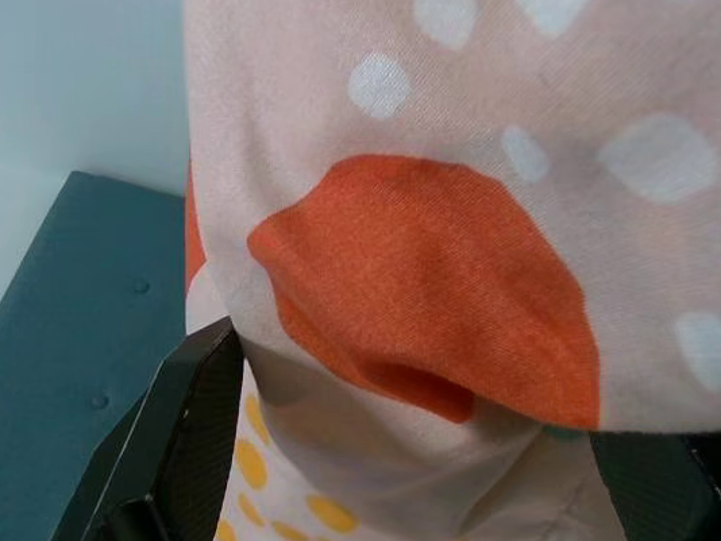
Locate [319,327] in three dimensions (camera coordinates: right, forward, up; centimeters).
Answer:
(-0.6, 8.3, -0.9)

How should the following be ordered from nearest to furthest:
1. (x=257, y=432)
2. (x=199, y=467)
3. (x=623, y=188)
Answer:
1. (x=623, y=188)
2. (x=199, y=467)
3. (x=257, y=432)

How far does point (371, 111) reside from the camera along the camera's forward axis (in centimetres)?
6.6

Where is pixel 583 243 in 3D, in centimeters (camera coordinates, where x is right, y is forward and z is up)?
(2.5, 6.1, 0.3)

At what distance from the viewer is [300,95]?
0.238 feet

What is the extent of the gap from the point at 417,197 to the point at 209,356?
0.04 metres

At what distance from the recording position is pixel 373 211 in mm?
69

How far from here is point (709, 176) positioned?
0.179 feet

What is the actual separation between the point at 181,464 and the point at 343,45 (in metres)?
0.06

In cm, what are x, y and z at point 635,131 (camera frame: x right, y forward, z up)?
(2.8, 5.6, 1.4)

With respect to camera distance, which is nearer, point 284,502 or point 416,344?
point 416,344

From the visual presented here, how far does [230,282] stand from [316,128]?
36mm

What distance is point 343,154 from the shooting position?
0.07m

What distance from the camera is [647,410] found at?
6.6 cm

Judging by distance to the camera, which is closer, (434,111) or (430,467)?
(434,111)

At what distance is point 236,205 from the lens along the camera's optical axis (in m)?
0.09

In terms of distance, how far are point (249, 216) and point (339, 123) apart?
0.078 feet

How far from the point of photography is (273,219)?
80mm

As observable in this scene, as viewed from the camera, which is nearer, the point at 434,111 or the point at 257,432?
the point at 434,111

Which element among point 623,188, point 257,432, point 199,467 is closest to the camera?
point 623,188

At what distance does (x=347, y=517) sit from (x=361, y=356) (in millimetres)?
53

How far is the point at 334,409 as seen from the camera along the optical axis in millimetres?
98

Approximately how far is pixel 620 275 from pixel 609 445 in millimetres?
44
